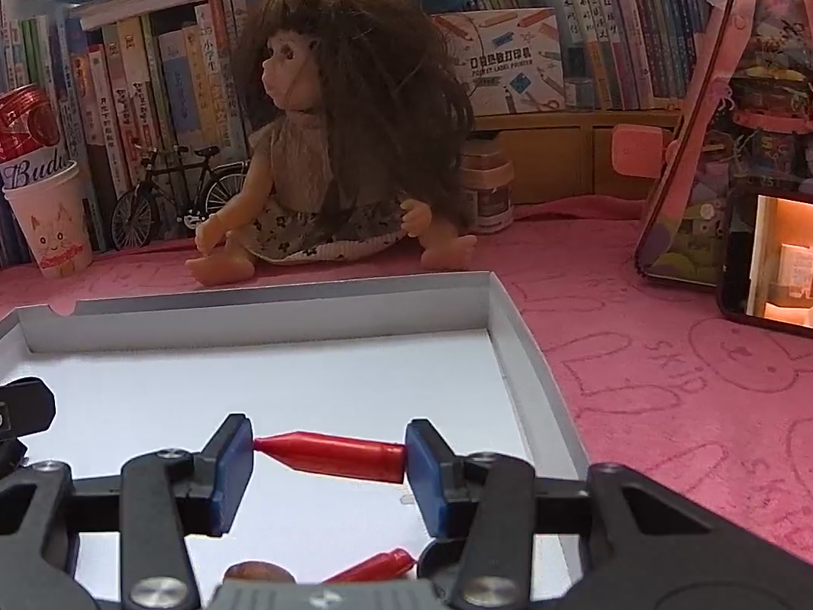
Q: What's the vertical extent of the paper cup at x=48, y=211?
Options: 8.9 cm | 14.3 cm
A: 8.9 cm
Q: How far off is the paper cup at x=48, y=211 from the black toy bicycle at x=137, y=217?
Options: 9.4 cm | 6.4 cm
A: 9.4 cm
